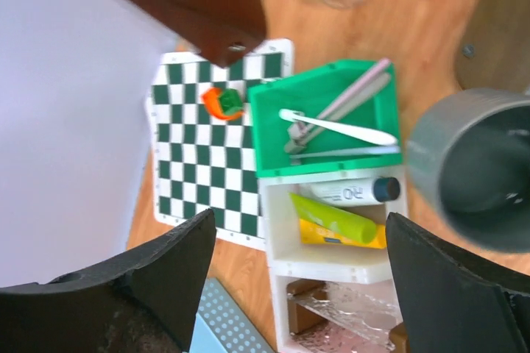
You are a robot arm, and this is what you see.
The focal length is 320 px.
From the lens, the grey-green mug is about 22 centimetres away.
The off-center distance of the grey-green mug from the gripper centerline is 13 centimetres to the right.
